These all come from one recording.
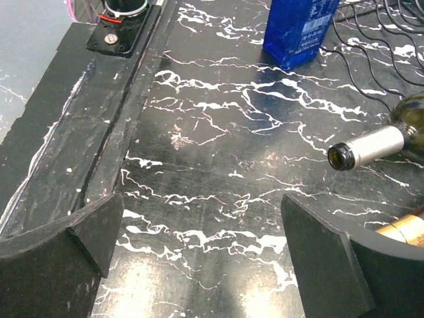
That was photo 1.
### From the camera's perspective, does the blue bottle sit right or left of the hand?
right

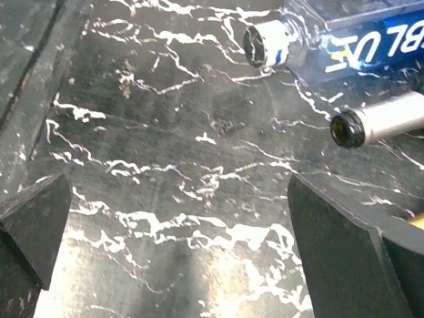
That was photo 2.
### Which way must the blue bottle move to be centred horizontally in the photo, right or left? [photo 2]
left

